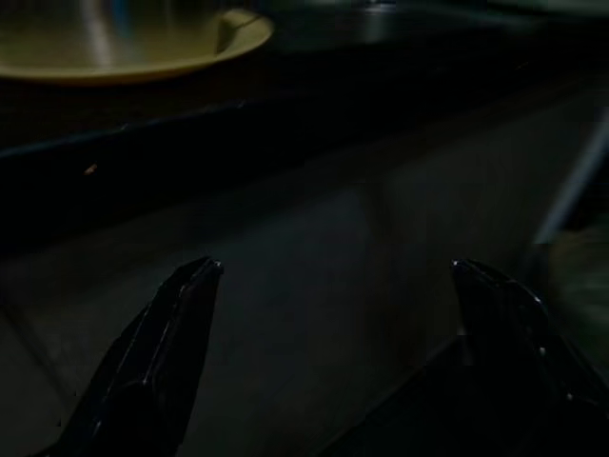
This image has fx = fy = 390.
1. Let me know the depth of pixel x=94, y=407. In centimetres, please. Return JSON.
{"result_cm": 6.5}
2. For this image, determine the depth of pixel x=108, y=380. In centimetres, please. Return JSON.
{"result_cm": 6.9}
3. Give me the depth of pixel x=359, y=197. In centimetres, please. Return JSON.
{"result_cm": 38.4}
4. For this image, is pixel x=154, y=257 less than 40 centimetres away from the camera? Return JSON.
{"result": true}
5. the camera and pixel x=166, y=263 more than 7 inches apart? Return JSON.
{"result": true}
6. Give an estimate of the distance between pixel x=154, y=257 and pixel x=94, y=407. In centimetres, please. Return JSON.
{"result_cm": 20.9}
